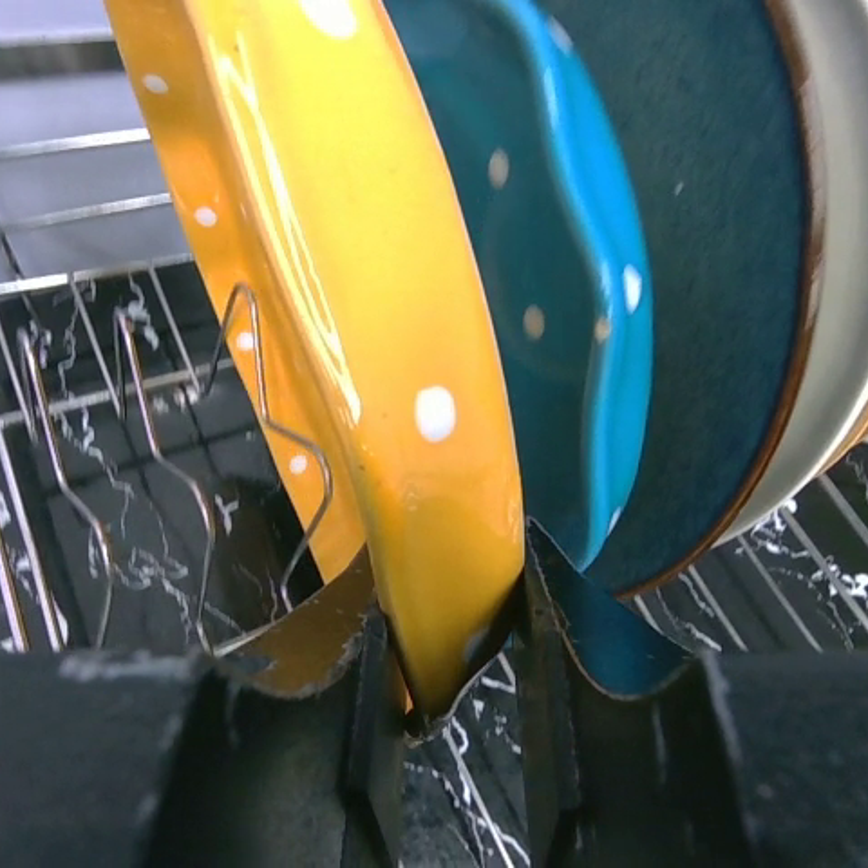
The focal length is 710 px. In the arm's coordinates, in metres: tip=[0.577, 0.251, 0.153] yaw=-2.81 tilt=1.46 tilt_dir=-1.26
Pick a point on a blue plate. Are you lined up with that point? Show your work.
Blue plate: pixel (510, 98)
Where the gripper would land if lowered vertically: (400, 694)
Gap right in the image ≈ -0.002 m
Gap up in the image ≈ 0.062 m
Image right, in the arm's axes = (cos(yaw), sin(yaw)) = (cos(-2.81), sin(-2.81)) = (-0.946, -0.326)
Image up, in the arm's axes = (-sin(yaw), cos(yaw)) = (0.326, -0.946)
Move = gap right * image right + gap up * image up = -0.002 * (-0.946, -0.326) + 0.062 * (0.326, -0.946) = (0.022, -0.058) m
Goal = tip + move = (0.577, 0.251) + (0.022, -0.058) = (0.599, 0.193) m
Distance to move = sqrt(0.022^2 + (-0.058)^2) = 0.062 m
Lined up (within 0.02 m)? 0.062 >= 0.02, so no
